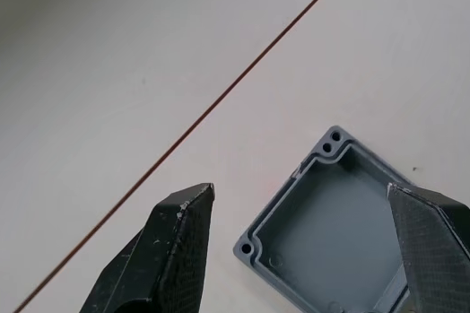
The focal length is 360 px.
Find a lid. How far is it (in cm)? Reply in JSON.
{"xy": [330, 239], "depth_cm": 15.8}
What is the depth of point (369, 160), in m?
0.16
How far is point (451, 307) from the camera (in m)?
0.07
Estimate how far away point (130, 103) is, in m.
0.17
